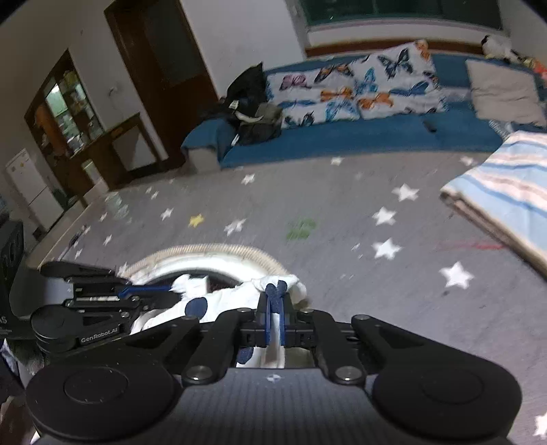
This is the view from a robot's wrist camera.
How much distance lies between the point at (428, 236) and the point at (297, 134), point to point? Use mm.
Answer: about 1271 mm
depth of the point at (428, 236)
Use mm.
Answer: about 212 mm
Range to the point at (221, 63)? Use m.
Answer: about 1.691 m
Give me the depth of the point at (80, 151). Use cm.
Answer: about 183.5 cm
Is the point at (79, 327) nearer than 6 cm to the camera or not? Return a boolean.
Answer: false
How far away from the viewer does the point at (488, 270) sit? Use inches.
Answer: about 6.4 in
